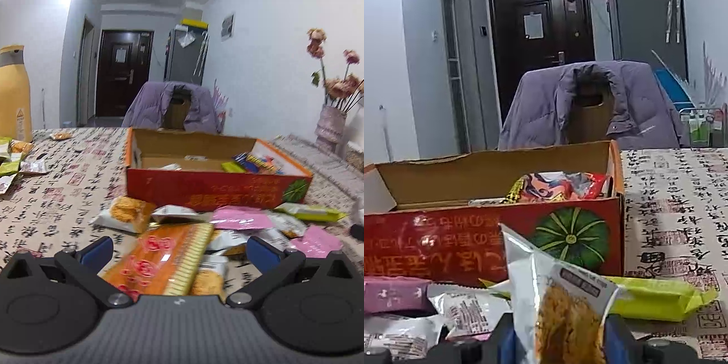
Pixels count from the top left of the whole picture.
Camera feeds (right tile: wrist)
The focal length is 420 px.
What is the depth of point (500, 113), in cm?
488.3
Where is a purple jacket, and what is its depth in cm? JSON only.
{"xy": [536, 108], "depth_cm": 130.5}
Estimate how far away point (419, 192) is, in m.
0.543
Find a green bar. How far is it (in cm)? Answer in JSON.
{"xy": [651, 298], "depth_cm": 24.3}
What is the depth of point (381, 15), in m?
2.507
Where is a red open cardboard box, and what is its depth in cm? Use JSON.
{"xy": [449, 230], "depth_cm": 30.8}
